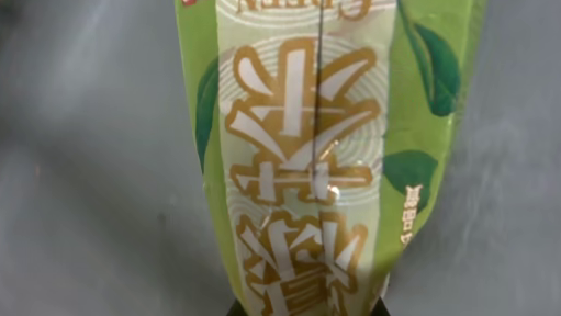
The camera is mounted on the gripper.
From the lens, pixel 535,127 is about 92 mm away.
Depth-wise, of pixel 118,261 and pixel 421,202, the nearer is pixel 421,202.
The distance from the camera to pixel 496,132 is 95 mm.
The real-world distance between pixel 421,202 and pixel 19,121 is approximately 118 mm.
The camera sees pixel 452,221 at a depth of 101 mm.
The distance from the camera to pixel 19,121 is 113 mm.
